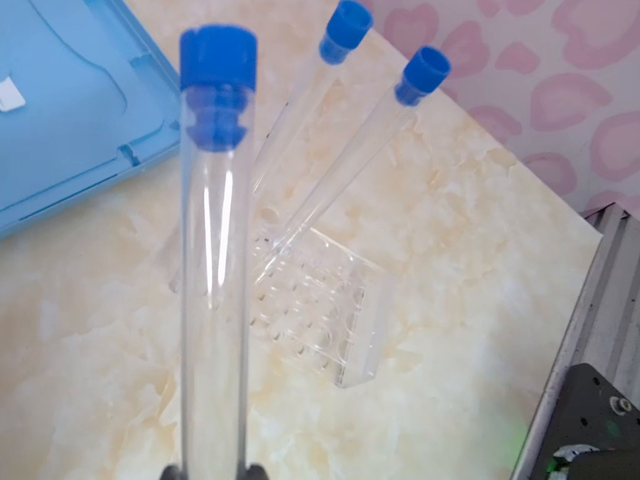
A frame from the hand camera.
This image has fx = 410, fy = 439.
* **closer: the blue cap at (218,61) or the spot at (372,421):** blue cap at (218,61)
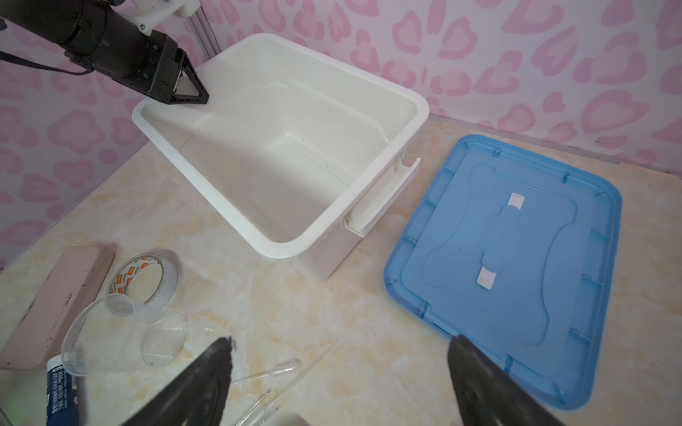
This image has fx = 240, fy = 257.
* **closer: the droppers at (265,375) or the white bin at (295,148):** droppers
